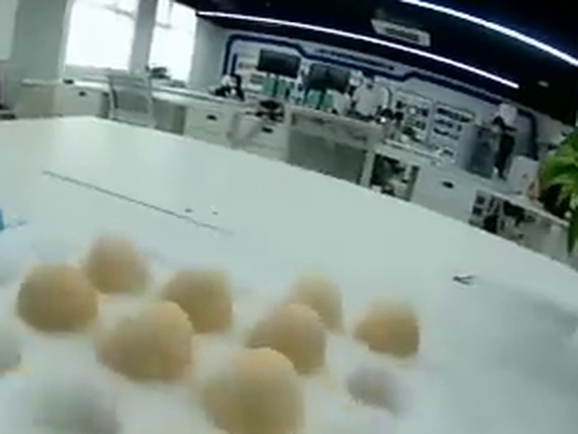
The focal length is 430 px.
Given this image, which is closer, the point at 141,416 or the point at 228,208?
the point at 141,416

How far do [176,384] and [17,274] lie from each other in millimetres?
117

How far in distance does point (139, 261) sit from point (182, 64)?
260.22 inches

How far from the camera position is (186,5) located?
605.8cm

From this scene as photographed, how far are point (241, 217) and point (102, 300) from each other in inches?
13.12

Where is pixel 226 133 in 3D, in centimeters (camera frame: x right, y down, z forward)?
(-39.7, -55.5, 279.8)

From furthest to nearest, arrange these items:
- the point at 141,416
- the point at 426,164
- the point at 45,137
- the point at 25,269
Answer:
the point at 426,164, the point at 45,137, the point at 25,269, the point at 141,416

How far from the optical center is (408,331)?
0.784 ft

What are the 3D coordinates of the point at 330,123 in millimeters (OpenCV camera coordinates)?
(212, -442, 2022)

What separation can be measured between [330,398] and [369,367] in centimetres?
4.1

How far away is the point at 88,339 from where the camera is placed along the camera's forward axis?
17.0cm

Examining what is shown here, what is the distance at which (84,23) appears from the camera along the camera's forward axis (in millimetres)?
5009

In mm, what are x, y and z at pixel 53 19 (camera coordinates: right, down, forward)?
(-2398, -2252, 3825)

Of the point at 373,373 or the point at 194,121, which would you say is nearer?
the point at 373,373

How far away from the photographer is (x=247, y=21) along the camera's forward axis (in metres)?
6.373

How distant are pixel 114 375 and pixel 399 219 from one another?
0.685 metres

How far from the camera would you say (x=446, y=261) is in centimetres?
58.9

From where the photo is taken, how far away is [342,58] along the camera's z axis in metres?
6.326

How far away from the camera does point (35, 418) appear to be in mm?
118

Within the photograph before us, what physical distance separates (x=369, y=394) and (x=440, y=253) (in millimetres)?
465

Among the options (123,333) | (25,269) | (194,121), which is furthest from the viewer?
(194,121)

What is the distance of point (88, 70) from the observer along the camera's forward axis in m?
5.242

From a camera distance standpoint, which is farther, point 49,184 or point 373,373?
point 49,184
